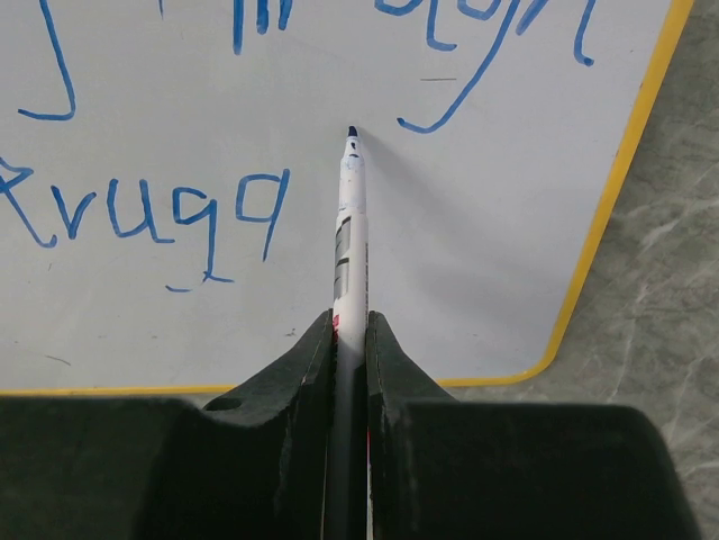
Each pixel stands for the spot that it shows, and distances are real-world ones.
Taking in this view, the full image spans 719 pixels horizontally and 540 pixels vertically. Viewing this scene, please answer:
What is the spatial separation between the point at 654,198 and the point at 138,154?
9.58 inches

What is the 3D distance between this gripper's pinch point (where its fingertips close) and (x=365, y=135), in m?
0.07

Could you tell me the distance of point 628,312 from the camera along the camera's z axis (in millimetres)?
237

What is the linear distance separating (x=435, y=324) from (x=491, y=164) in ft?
0.29

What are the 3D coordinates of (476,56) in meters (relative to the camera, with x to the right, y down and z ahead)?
(0.033, -0.065, 0.136)

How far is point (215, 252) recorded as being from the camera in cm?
18.8

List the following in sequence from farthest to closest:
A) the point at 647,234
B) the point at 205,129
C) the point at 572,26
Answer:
the point at 647,234 → the point at 205,129 → the point at 572,26

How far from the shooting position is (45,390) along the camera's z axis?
0.26m

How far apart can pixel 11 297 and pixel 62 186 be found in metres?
0.08

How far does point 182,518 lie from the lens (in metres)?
0.04

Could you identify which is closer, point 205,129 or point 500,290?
point 205,129

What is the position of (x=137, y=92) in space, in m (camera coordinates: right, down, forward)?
(-0.076, -0.057, 0.143)

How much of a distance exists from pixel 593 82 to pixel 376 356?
11.3cm

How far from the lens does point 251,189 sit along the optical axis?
16.7 cm

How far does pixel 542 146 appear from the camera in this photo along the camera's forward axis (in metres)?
0.15

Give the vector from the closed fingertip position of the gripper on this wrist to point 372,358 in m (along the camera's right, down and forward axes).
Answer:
(0.006, 0.003, -0.042)

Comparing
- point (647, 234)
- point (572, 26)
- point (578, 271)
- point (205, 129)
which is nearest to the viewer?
point (572, 26)

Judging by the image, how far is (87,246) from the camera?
0.612 feet

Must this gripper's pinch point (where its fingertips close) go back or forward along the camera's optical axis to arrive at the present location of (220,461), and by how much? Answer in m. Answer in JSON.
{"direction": "back", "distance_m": 0.104}

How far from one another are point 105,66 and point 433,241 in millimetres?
130

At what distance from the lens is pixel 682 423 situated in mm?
238

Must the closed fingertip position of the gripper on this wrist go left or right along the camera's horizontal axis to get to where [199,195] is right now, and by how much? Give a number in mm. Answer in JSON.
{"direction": "left", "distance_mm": 60}

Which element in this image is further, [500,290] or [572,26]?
[500,290]

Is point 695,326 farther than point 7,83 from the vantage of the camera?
Yes

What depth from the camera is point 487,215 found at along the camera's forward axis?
0.17 metres

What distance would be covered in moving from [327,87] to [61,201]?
0.380 feet

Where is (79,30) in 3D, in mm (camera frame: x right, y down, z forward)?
(-87, -71, 131)
